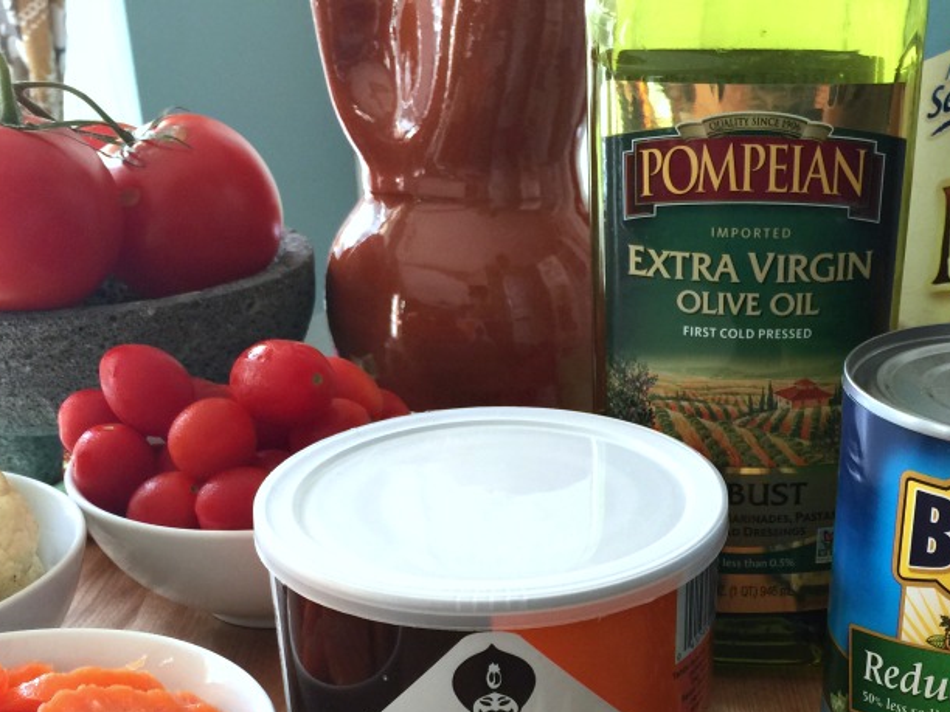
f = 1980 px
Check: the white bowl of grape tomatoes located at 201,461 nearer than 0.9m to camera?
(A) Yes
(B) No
A
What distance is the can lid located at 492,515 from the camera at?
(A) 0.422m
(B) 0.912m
A
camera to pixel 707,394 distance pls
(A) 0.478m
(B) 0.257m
A
